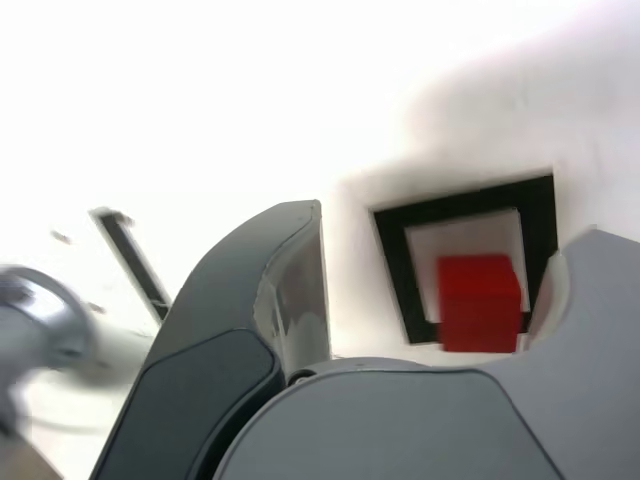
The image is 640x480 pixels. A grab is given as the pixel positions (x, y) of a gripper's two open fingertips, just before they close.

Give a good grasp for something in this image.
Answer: [[417, 294], [530, 292]]

